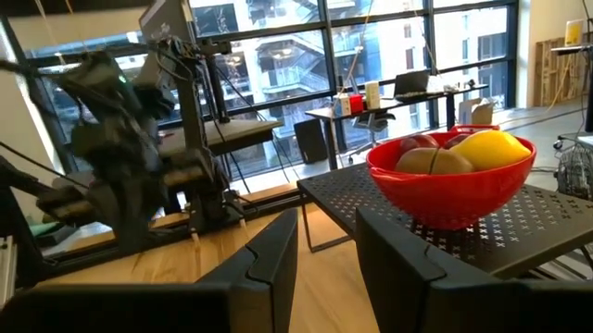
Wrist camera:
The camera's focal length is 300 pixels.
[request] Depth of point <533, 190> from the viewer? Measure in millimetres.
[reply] 337 millimetres
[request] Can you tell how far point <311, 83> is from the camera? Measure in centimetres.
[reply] 373.1 centimetres
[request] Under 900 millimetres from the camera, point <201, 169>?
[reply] yes
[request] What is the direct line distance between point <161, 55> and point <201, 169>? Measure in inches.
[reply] 10.7 inches
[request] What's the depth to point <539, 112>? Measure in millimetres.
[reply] 4253 millimetres
